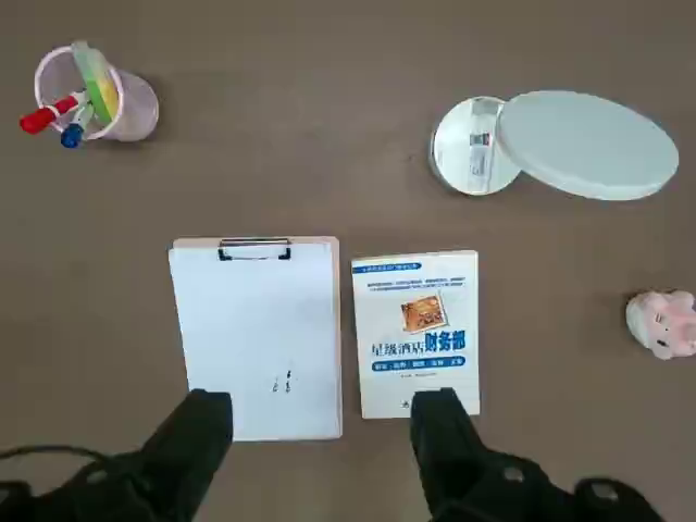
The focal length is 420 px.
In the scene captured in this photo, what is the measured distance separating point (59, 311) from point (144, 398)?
0.171 metres

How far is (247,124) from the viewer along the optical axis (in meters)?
0.534

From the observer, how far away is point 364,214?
1.847ft

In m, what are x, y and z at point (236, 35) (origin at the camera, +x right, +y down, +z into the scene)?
(-0.140, -0.281, 0.510)

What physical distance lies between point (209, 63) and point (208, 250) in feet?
0.772

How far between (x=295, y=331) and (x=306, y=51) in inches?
14.37

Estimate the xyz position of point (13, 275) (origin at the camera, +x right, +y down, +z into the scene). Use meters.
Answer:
(-0.463, 0.014, 0.572)

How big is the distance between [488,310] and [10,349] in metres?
0.685

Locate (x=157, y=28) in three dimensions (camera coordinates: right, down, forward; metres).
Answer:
(-0.236, -0.288, 0.507)

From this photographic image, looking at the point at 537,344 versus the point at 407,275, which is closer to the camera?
the point at 407,275

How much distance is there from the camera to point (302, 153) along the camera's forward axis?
54.3 centimetres

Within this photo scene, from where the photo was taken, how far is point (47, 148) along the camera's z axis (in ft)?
1.756

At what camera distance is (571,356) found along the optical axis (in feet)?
2.024

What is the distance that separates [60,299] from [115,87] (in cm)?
31.4

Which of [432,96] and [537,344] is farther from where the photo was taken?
[537,344]

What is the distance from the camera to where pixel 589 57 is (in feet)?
1.719

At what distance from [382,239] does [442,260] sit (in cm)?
8.5

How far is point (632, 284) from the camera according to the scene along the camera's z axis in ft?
1.949

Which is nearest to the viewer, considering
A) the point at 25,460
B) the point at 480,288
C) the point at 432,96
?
the point at 432,96

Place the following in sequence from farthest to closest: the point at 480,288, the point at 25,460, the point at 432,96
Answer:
1. the point at 25,460
2. the point at 480,288
3. the point at 432,96

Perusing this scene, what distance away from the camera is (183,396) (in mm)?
615

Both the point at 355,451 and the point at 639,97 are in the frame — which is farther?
the point at 355,451

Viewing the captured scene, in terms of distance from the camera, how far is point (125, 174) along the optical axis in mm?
545
